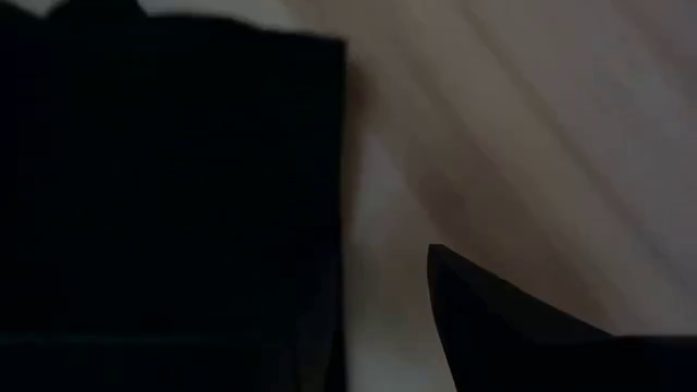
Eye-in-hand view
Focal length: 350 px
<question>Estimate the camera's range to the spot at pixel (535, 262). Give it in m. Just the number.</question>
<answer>0.114</answer>
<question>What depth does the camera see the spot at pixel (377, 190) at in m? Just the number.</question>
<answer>0.124</answer>
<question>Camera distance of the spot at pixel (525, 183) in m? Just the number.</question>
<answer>0.116</answer>
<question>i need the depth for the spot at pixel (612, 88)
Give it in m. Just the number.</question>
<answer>0.114</answer>
